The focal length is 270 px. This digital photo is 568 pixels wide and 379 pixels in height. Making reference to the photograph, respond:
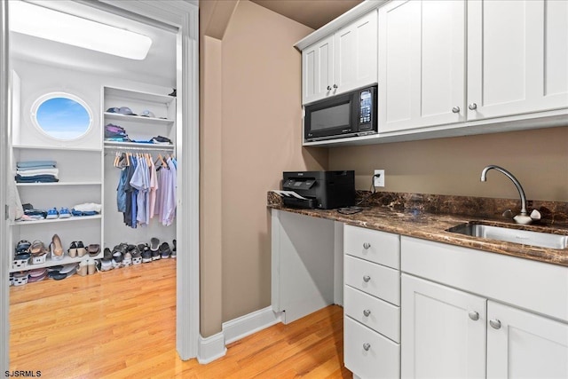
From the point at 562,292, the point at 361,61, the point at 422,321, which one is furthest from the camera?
the point at 361,61

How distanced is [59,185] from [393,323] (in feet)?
12.6

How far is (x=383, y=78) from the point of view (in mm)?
1646

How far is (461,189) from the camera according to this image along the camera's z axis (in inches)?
64.6

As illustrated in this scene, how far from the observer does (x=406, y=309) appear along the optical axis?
3.96 feet

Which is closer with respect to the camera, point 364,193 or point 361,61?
point 361,61

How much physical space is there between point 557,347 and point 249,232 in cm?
161

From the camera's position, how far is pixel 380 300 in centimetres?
131

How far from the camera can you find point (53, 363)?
1.64 metres

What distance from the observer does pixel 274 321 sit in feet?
6.86

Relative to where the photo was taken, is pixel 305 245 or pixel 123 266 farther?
pixel 123 266

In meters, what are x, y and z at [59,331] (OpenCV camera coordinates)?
(-1.65, 1.05, 1.98)

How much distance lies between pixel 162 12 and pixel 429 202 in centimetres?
200

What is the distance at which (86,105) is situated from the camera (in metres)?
3.27

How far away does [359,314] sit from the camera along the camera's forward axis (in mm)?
1415

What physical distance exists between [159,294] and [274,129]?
6.40ft

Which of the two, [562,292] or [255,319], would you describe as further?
[255,319]

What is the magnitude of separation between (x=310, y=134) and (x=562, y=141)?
1441 millimetres

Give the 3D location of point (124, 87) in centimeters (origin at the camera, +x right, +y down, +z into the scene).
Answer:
(-209, -134, 353)

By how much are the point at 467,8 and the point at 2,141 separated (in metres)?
2.19

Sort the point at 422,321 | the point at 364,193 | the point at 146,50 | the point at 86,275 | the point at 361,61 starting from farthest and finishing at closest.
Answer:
the point at 86,275, the point at 146,50, the point at 364,193, the point at 361,61, the point at 422,321

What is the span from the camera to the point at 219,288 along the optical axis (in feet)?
5.75

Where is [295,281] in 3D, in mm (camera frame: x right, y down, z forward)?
(88, 729, 2121)
